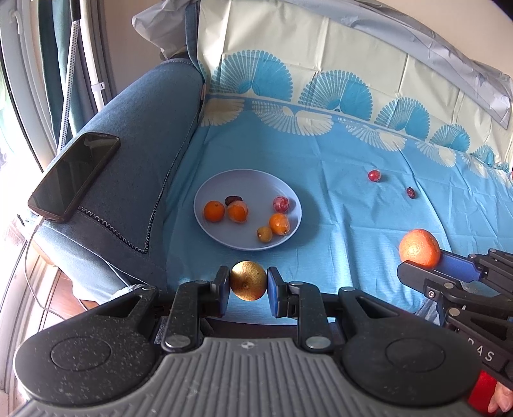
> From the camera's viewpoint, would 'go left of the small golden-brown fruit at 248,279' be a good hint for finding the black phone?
yes
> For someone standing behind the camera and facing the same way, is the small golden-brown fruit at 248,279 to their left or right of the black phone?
right
